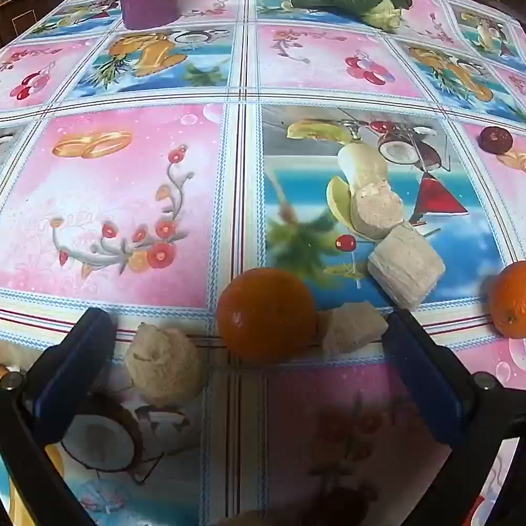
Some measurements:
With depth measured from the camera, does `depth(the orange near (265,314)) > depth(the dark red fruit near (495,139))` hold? no
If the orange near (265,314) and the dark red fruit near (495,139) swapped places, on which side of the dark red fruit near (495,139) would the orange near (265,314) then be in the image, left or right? right
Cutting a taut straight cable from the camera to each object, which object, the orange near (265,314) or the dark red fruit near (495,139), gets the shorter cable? the orange
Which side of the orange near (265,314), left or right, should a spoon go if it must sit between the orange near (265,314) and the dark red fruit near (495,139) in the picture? right
